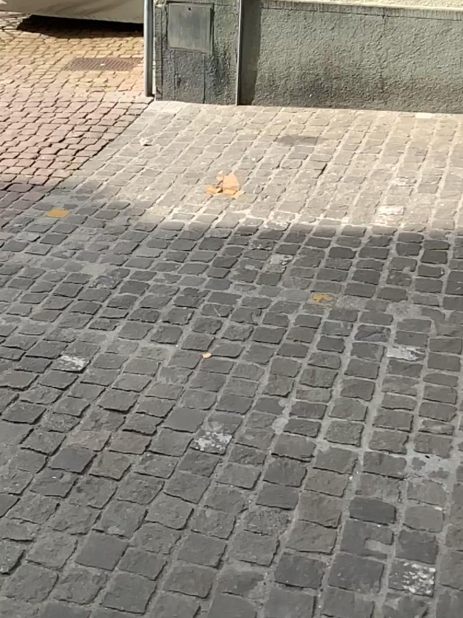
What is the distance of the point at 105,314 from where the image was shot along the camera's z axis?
3.37 m

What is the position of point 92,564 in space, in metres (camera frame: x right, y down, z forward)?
(-0.32, 0.58, 2.18)

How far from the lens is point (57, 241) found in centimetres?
399

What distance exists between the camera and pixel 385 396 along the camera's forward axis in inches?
113

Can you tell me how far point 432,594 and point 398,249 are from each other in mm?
1939

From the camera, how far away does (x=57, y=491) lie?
7.97 feet

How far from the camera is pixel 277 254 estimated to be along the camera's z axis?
12.5 ft

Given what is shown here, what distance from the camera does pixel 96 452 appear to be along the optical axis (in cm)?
260

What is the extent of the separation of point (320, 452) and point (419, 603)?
1.92ft

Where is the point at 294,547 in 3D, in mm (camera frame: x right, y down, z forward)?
(149, 560, 2255)

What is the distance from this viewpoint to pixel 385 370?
300 cm

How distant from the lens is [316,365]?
3.03 metres

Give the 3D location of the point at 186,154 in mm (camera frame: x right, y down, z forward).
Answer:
(-242, -836, 4923)

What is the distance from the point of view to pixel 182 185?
452cm
